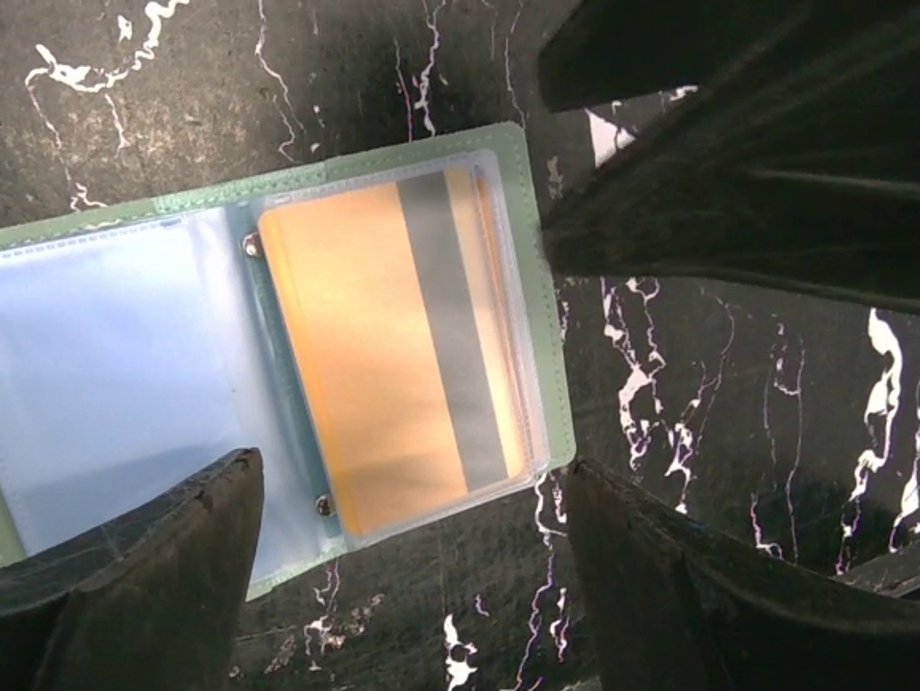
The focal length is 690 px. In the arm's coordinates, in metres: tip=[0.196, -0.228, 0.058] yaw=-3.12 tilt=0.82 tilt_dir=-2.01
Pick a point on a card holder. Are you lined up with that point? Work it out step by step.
Card holder: at (301, 314)
Spot straight below the gripper: (360, 439)
Gap right in the image ≈ -0.015 m
Gap up in the image ≈ 0.032 m
Image right, in the arm's axes = (cos(yaw), sin(yaw)) = (cos(-3.12), sin(-3.12)) = (-1.000, -0.022)
Image up, in the arm's axes = (-sin(yaw), cos(yaw)) = (0.022, -1.000)
Move = gap right * image right + gap up * image up = -0.015 * (-1.000, -0.022) + 0.032 * (0.022, -1.000) = (0.016, -0.032) m
Goal = tip + move = (0.196, -0.228) + (0.016, -0.032) = (0.212, -0.260) m
Distance to move = sqrt(0.016^2 + (-0.032)^2) = 0.036 m
Lined up (within 0.02 m)? 0.036 >= 0.02, so no
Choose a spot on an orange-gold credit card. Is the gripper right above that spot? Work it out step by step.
Orange-gold credit card: at (381, 250)
Spot straight below the gripper: (360, 439)
Gap right in the image ≈ 0.005 m
Gap up in the image ≈ 0.048 m
Image right, in the arm's axes = (cos(yaw), sin(yaw)) = (cos(-3.12), sin(-3.12)) = (-1.000, -0.022)
Image up, in the arm's axes = (-sin(yaw), cos(yaw)) = (0.022, -1.000)
Move = gap right * image right + gap up * image up = 0.005 * (-1.000, -0.022) + 0.048 * (0.022, -1.000) = (-0.004, -0.048) m
Goal = tip + move = (0.196, -0.228) + (-0.004, -0.048) = (0.192, -0.276) m
Distance to move = sqrt((-0.004)^2 + (-0.048)^2) = 0.048 m
Lined up (within 0.02 m)? 0.048 >= 0.02, so no
